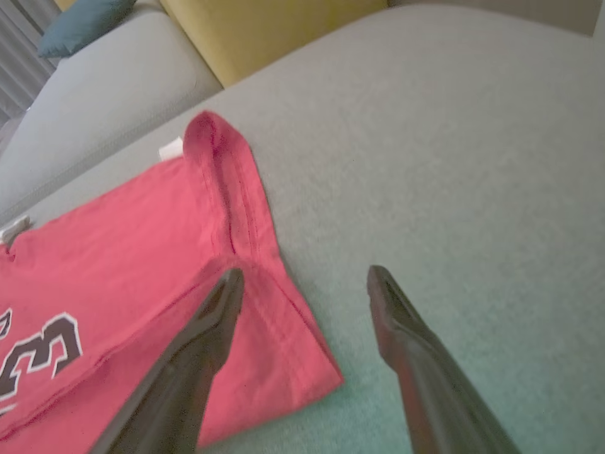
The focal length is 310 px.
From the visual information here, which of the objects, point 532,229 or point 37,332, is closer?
point 532,229

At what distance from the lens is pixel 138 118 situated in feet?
1.849

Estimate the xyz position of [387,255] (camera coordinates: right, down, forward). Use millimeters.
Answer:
(47, 16, 172)

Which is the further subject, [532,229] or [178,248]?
[178,248]

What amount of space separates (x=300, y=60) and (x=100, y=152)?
15.64 inches

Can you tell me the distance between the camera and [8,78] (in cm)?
280.1

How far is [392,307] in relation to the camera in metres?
0.089

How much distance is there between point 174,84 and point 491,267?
627mm

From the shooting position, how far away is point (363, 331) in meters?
0.154

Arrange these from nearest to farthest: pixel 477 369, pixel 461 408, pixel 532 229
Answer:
pixel 461 408 < pixel 477 369 < pixel 532 229

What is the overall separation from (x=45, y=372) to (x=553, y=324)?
28.9cm

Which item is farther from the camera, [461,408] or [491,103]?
[491,103]

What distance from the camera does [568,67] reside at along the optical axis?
0.221 metres

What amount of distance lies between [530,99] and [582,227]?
107 mm

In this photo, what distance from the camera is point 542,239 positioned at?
152mm

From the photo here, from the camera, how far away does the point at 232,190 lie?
0.234 meters

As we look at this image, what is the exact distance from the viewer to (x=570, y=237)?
0.487 feet

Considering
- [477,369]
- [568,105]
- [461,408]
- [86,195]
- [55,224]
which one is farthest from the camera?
[86,195]

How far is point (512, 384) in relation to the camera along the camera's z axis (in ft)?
0.402

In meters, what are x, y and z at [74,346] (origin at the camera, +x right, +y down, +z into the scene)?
(-0.151, 0.079, 0.196)

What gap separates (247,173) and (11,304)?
226mm

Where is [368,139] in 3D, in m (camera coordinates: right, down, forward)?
(0.048, -0.064, 0.235)

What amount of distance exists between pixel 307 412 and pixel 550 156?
193mm
